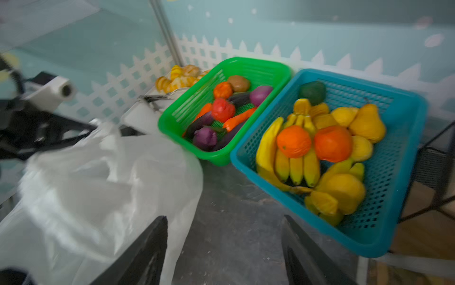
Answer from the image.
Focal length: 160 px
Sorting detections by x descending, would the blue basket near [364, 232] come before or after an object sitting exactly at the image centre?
Before.

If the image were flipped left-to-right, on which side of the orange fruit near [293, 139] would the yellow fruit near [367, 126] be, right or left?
Left.

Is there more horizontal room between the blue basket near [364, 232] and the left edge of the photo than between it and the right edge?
Yes.

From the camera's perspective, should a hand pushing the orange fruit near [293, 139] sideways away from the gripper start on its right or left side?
Left.

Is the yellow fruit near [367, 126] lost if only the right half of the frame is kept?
No.

